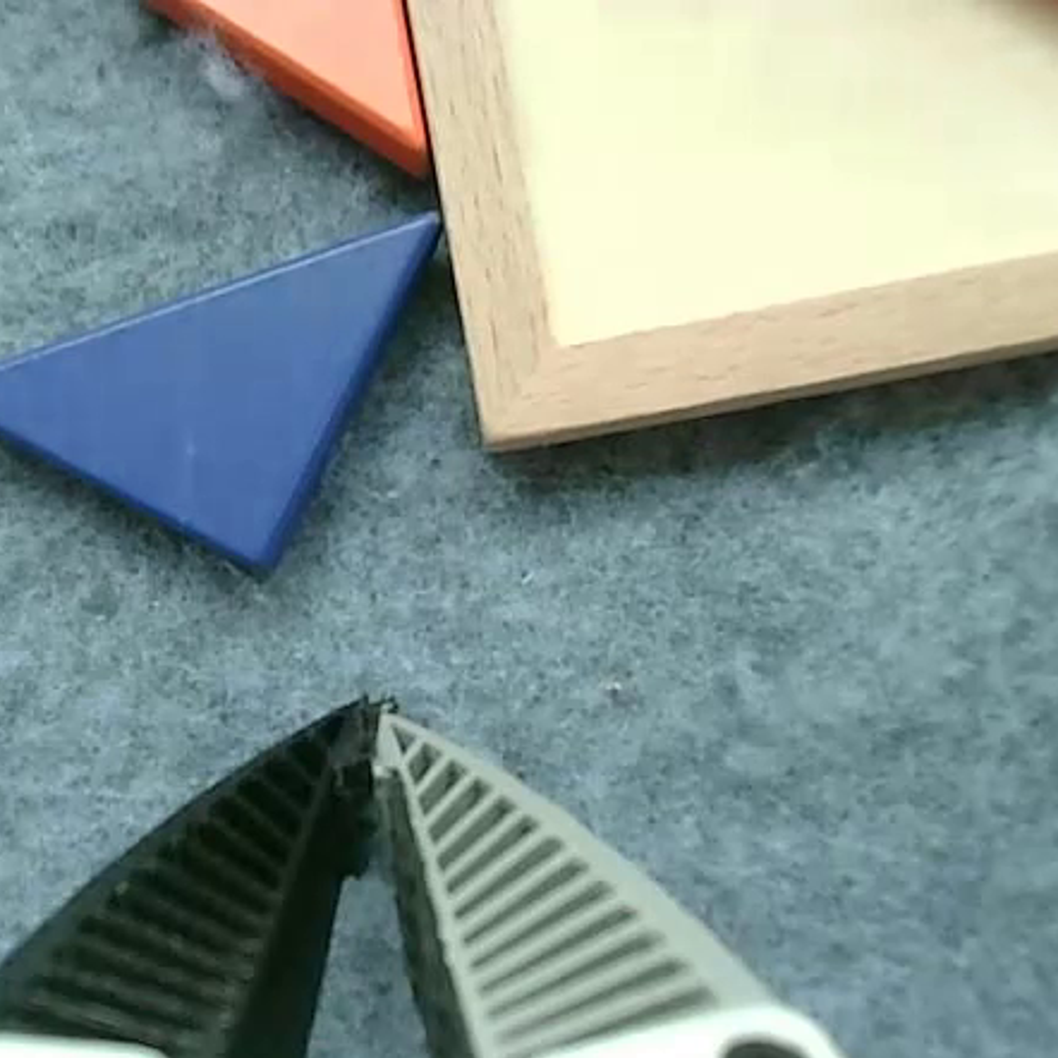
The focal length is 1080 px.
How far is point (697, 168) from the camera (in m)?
0.13
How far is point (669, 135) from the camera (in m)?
0.13
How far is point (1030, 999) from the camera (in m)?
0.12
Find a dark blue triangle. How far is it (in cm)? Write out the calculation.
Location: (202, 408)
Edge pixels: (182, 299), (274, 563)
Apparent size = √((274 - 182)² + (563 - 299)²) = 280 px
Actual size ≈ 3.3 cm
Depth = focal length × actual size / apparent size = 1080 × 3.3 / 280 = 12.7 cm
